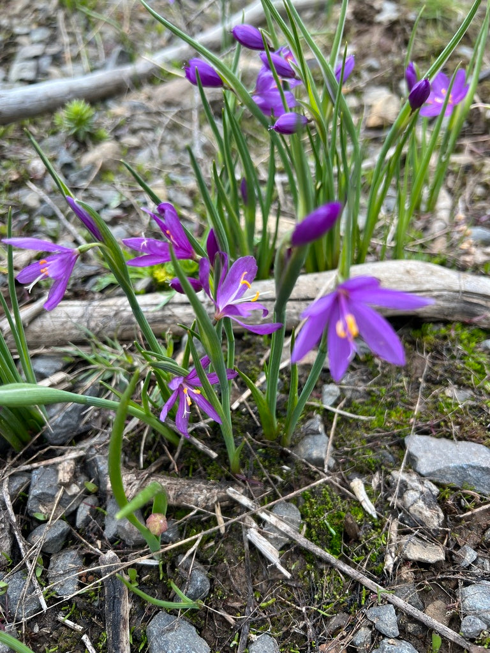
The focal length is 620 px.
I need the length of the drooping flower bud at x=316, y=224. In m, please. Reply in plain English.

At its longest, the drooping flower bud at x=316, y=224 measures roughly 0.017 metres.

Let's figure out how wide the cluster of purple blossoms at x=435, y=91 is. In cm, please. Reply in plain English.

For the cluster of purple blossoms at x=435, y=91, the width is 3.3 centimetres.

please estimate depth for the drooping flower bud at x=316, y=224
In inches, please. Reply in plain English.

The camera is separated from the drooping flower bud at x=316, y=224 by 6.5 inches.

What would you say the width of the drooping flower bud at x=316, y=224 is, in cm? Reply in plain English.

The drooping flower bud at x=316, y=224 is roughly 0.7 centimetres across.

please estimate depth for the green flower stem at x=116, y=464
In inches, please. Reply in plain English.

Looking through the camera, the green flower stem at x=116, y=464 is about 7.9 inches away.

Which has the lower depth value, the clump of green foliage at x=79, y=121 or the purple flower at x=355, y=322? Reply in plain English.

Of the purple flower at x=355, y=322 and the clump of green foliage at x=79, y=121, the one nearer the lens is the purple flower.

